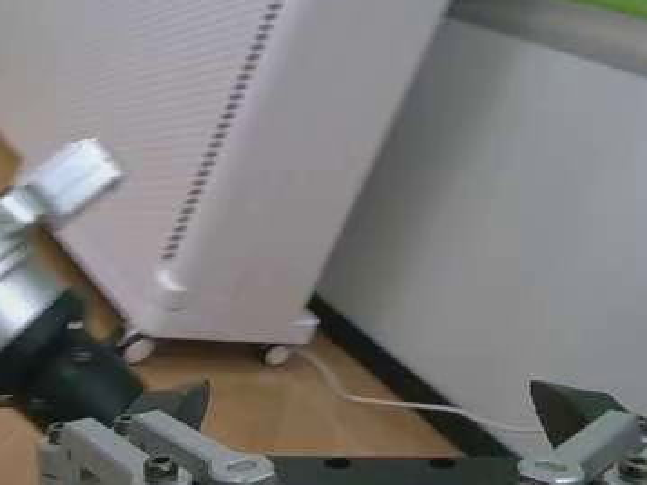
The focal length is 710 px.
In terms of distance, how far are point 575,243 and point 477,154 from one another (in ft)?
0.837

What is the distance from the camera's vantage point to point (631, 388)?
103.6 centimetres

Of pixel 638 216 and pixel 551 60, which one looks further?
pixel 551 60

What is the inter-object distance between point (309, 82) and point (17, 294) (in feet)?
2.306

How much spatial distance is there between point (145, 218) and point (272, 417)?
345mm

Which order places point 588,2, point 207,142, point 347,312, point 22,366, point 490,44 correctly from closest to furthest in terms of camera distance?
point 22,366
point 207,142
point 588,2
point 490,44
point 347,312

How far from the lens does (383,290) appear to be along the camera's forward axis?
1.391 metres

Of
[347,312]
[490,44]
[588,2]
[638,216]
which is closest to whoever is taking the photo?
[638,216]

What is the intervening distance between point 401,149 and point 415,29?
1.268 feet

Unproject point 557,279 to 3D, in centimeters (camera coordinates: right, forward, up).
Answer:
(38.0, 114.5, -6.0)

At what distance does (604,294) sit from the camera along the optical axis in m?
1.087

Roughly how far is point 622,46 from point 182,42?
0.696 metres

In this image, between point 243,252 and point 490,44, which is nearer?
point 243,252

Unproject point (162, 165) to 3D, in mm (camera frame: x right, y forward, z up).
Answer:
(-229, 1009, 110)

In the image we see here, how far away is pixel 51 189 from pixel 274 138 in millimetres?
653

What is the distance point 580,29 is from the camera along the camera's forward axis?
3.877 ft

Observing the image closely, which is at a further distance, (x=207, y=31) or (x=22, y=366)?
(x=207, y=31)

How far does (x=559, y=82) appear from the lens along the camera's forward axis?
1.196m

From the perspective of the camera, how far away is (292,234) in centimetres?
107.5

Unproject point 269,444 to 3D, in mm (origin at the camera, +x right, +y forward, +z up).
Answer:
(-74, 970, -275)

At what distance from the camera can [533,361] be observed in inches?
45.32

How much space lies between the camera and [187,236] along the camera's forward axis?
96.6 cm

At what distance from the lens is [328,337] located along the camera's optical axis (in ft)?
4.749
